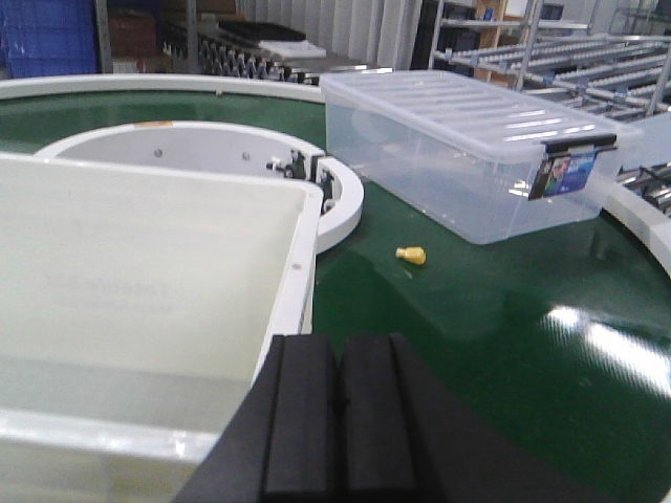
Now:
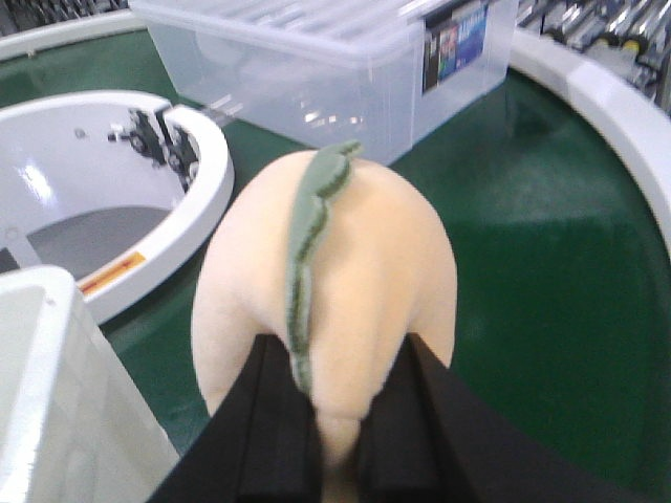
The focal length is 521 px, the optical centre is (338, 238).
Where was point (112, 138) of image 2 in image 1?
[269, 167]
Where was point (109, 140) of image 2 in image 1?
[266, 168]
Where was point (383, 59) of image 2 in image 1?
[508, 161]
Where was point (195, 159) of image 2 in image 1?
[330, 197]
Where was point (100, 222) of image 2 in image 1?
hidden
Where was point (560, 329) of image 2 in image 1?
[598, 387]
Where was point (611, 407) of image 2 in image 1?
[625, 444]
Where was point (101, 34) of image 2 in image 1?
[274, 95]
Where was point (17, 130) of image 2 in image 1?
[201, 139]
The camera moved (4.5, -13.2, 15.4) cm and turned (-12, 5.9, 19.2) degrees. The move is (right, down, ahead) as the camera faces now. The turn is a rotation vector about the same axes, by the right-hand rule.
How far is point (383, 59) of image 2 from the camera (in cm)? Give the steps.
In image 1: (508, 161)
Lens distortion: small
Without the rotation = (508, 161) rotated by (12, -5.9, -19.2) degrees = (406, 4)
Parallax in y = 4 - 59 = -55 px
Pixels from centre = 4 - 238 = -234 px
Depth = (focal length · move down - pixels from centre · move ahead) / parallax = (521 · (-13.2) - (-234) · 15.4) / (-55) = (-6877.2 - (-3603.6)) / (-55) = -3273.6 / (-55) = 59.5 cm
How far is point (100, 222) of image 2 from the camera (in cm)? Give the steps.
In image 1: hidden, so can't triangulate
Depth ≈ 91.7 cm
